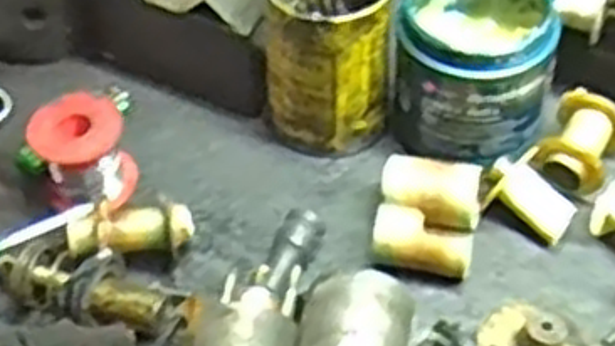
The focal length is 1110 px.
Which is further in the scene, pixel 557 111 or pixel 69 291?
pixel 557 111

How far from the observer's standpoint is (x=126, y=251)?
24.20 inches

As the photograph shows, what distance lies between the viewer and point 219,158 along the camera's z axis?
690mm

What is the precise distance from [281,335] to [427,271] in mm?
106

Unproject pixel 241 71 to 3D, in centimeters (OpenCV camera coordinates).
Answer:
(-4.1, -6.3, 69.0)

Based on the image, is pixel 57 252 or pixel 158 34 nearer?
pixel 57 252

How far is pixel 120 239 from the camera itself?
0.61 m

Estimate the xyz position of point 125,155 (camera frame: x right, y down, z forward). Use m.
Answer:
(-0.109, -0.011, 0.669)

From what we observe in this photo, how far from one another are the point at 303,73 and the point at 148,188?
118mm

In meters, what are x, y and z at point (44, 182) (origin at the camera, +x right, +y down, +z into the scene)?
(-0.159, 0.006, 0.676)

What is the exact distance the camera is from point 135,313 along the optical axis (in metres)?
0.59

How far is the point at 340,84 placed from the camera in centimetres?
63.5

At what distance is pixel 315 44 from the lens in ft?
2.01

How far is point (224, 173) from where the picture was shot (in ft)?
2.24

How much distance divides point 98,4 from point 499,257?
296mm

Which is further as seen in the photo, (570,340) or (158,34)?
(158,34)

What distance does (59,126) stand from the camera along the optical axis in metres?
0.64

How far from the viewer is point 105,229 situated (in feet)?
2.01

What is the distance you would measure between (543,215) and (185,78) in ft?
0.80

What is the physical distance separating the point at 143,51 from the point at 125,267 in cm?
16.5

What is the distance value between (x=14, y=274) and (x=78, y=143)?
81mm
